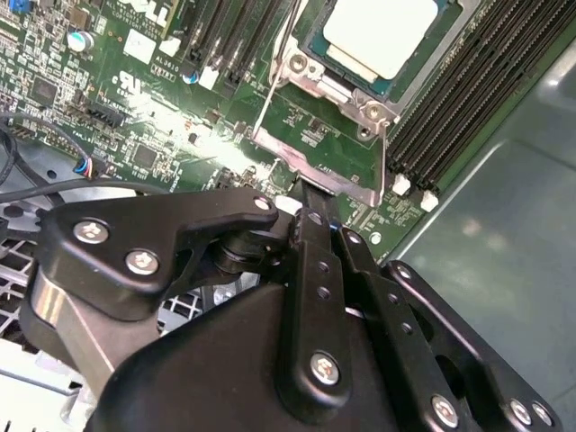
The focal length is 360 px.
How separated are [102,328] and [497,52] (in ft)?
0.687

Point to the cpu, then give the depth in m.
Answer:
(382, 31), 0.168 m

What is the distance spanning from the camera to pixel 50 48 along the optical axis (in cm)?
17.7

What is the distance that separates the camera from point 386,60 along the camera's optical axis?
0.174m

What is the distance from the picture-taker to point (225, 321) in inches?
2.77

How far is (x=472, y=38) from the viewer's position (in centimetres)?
17.8

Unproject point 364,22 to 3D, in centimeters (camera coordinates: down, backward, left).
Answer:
(-9.0, -16.6, -3.6)

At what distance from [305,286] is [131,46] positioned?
16.2cm

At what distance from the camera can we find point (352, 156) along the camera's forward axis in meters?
0.207

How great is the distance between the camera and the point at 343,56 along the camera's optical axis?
174 mm

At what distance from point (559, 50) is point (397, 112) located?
86 millimetres

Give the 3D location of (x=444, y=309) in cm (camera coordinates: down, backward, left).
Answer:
(2.9, -11.0, -4.9)

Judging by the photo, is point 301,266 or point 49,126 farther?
point 49,126

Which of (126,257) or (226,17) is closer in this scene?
(126,257)

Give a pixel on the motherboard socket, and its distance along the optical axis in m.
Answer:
(335, 148), 0.205 m

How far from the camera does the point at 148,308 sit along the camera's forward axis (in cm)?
6.7

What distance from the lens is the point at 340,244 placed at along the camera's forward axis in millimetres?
127

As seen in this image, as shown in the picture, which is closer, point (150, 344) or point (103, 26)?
point (150, 344)

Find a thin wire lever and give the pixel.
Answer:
[265, 106]

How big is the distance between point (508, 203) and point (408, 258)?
0.070 metres
